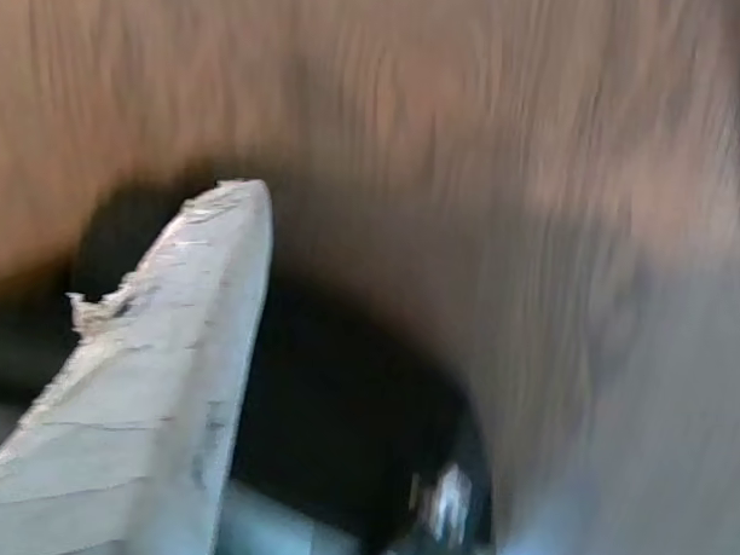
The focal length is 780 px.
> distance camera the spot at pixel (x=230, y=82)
About 0.556 meters.
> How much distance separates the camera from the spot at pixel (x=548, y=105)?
Close to 0.494 meters.
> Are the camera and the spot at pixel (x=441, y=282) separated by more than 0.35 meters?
Yes.
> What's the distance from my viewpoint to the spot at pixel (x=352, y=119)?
I'd say 0.545 meters.
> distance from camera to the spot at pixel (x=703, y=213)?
Looks like 0.511 meters.
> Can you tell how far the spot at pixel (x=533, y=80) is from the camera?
Close to 0.485 meters.
